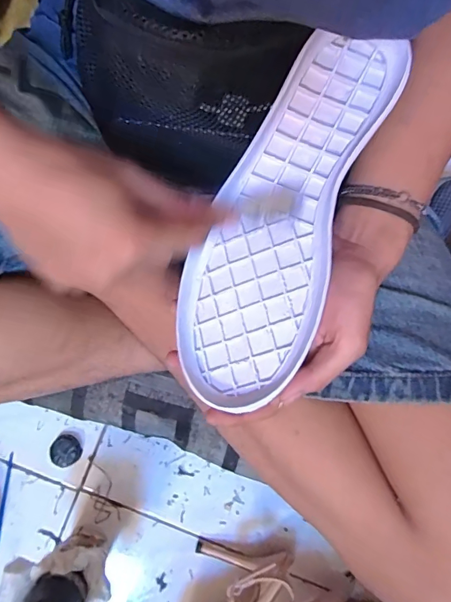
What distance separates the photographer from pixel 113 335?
0.384m

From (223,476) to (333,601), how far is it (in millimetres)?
152

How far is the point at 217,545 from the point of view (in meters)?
0.462

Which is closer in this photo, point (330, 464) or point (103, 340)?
point (330, 464)

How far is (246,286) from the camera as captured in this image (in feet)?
0.983

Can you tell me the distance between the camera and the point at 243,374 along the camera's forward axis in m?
0.294

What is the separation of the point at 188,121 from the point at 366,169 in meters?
0.135

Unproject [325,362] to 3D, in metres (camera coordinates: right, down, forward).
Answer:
(0.063, 0.038, 0.274)

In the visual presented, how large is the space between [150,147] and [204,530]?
0.391 meters

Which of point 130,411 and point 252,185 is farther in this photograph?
point 130,411

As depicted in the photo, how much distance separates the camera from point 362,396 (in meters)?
0.300

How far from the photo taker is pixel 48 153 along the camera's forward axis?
0.697ft

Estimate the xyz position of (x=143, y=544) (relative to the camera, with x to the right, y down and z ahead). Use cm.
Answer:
(-8.7, 25.4, 45.3)

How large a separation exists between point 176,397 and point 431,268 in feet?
0.875

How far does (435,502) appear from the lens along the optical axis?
0.927 feet

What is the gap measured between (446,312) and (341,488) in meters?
0.143

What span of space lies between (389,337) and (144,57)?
253 mm

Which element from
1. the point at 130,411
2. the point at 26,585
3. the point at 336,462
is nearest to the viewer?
the point at 336,462

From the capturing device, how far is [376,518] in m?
0.288

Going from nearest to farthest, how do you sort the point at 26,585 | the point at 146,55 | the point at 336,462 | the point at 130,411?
the point at 146,55 < the point at 336,462 < the point at 26,585 < the point at 130,411

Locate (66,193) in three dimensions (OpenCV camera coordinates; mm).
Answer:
(-83, -56, 210)

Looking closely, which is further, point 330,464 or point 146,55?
point 330,464

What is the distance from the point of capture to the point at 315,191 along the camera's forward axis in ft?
0.974
